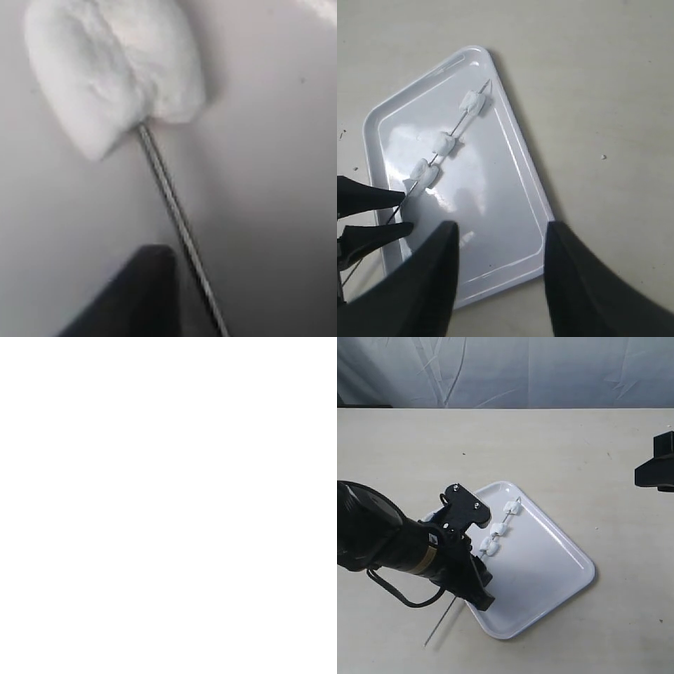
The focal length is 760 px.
Query: The skewer at pixel (x=187, y=234): more than 21 cm from the lens or not? Answer yes or no.
Result: no
Query: What depth does the camera see the spot at pixel (x=19, y=160) at in cm?
Result: approximately 13.2 cm
Query: please estimate depth for the spot at pixel (x=180, y=271)
I need it in cm.
Result: approximately 12.8 cm
Query: Straight-line distance, the skewer at pixel (x=187, y=234) to the spot at pixel (x=90, y=22) in cm?
Result: approximately 3.9 cm
Query: What distance separates the spot at pixel (x=170, y=158) from the camera in cm?
Result: approximately 13.1 cm
Query: how far away is the spot at pixel (x=319, y=71) from the camera in this shot
I need it in cm.
Result: approximately 13.0 cm
Query: Say whether the spot at pixel (x=90, y=22) is located less than 8 cm from the camera that shot this. Answer yes or no.
Result: no
